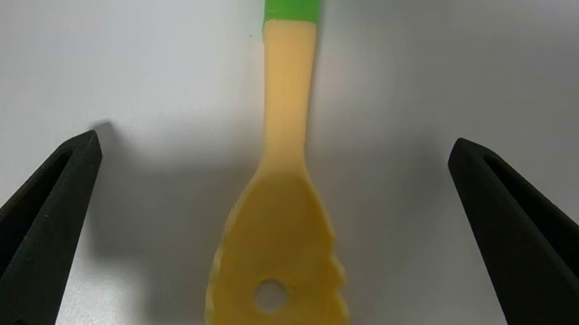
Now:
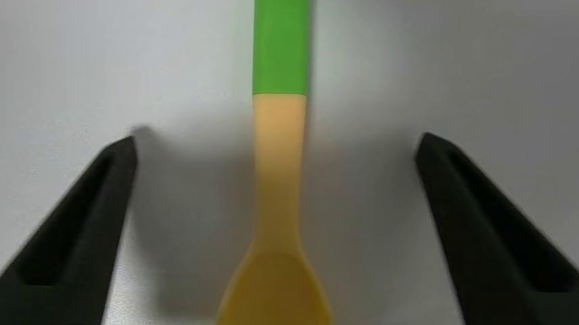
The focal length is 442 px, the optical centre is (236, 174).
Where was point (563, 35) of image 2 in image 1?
[527, 18]
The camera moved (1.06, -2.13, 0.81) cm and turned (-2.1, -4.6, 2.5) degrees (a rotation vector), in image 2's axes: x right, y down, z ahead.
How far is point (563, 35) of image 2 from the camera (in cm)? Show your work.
In image 1: (527, 18)
Lens distortion: small
Corrected for the turn = (527, 18) rotated by (2.1, 4.6, -2.5) degrees = (578, -25)
Parallax in y = -25 − 35 = -60 px
Pixels from centre = -25 − 174 = -199 px
Depth = (focal length × move down − pixels from centre × move ahead) ÷ parallax = (442 × (-2.13) − (-199) × 0.81) ÷ (-60) = (-941.46 − (-161.19)) ÷ (-60) = -780.27 ÷ (-60) = 13.0 cm
